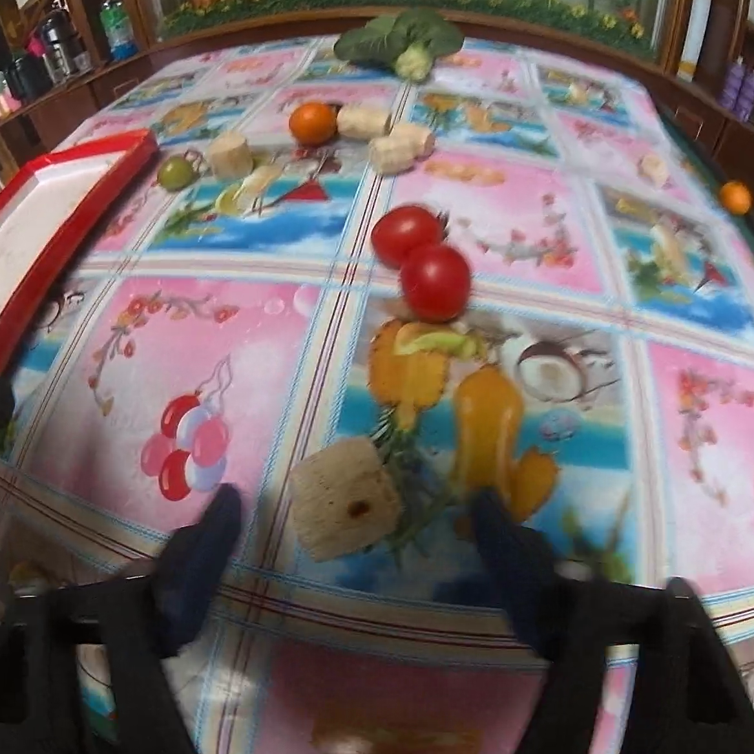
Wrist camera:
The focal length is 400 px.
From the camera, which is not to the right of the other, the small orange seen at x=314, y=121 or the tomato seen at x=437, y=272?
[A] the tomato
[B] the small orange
B
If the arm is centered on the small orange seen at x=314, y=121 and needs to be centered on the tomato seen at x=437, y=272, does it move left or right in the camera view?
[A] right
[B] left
A
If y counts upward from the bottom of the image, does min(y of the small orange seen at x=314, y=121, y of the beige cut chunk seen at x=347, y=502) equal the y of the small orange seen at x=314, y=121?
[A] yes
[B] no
B
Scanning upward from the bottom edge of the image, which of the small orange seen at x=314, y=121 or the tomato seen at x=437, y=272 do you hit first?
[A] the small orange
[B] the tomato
B
